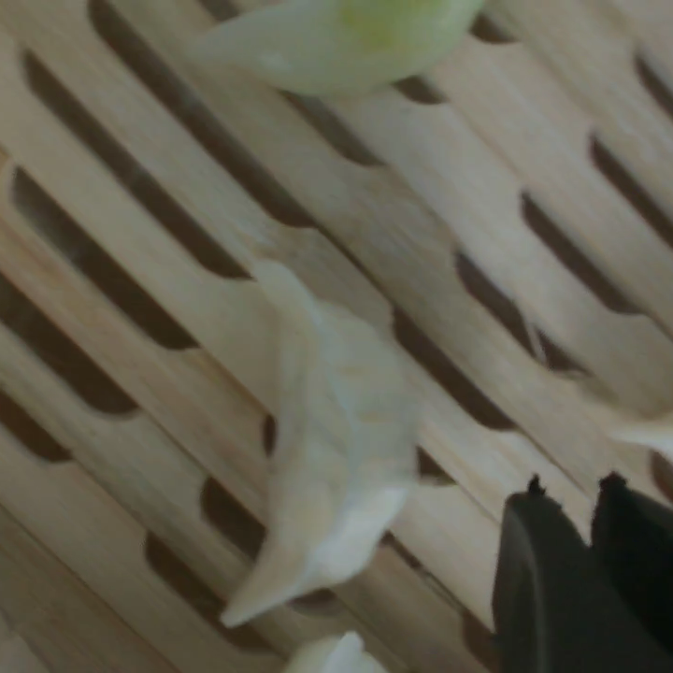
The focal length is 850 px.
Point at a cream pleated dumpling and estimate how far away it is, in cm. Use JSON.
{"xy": [343, 459], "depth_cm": 13.1}
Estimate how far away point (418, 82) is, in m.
0.141
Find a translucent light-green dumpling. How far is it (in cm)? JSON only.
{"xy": [326, 48], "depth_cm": 13.1}
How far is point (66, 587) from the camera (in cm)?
14.7
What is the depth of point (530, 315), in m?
0.143
